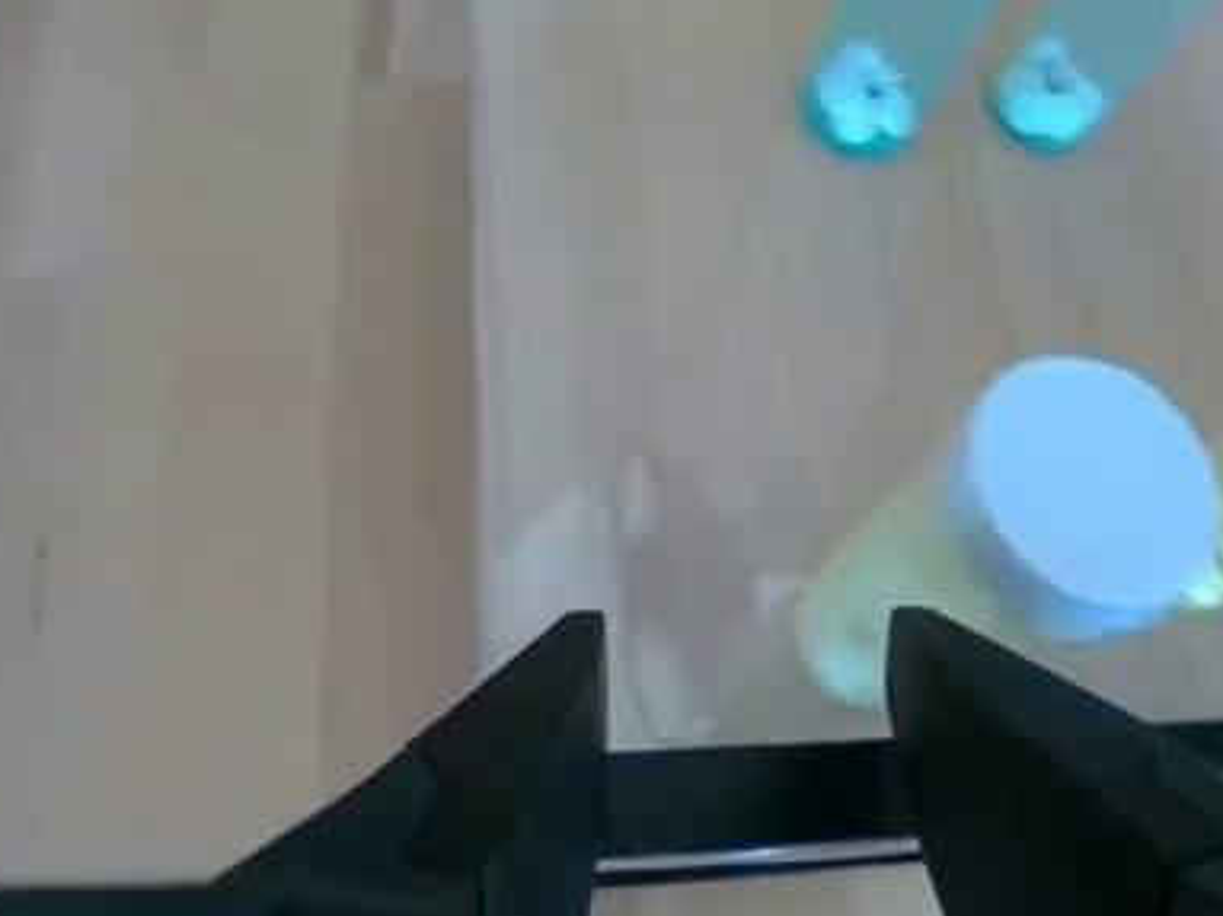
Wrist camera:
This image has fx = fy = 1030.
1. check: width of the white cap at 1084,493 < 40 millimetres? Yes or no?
yes
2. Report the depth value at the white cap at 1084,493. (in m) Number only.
0.100
